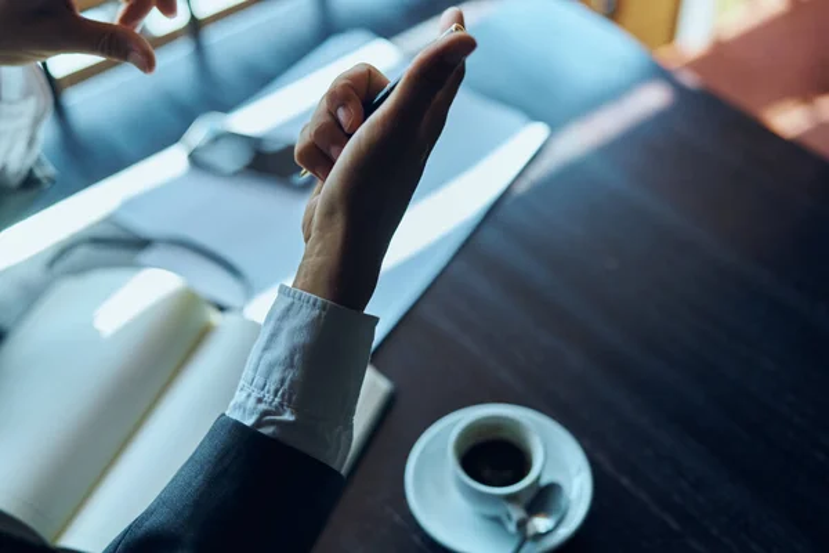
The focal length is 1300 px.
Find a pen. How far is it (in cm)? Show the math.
Position in the image: (390, 89)
Edges: (300, 177), (459, 24)
Span in the image = √((459 − 300)² + (177 − 24)²) = 221 px
Physical span ≈ 13.4 cm
Depth = focal length × physical span ÷ span in the image = 1300 × 13.4 ÷ 221 = 78.8 cm
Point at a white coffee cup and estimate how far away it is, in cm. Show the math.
Position in the image: (489, 492)
Edges: (487, 415), (510, 526)
Span in the image = √((510 − 487)² + (526 − 415)²) = 113 px
Physical span ≈ 7.0 cm
Depth = focal length × physical span ÷ span in the image = 1300 × 7.0 ÷ 113 = 80.5 cm
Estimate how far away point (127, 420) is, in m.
0.830
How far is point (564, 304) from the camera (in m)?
0.935
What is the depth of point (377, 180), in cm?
74.0
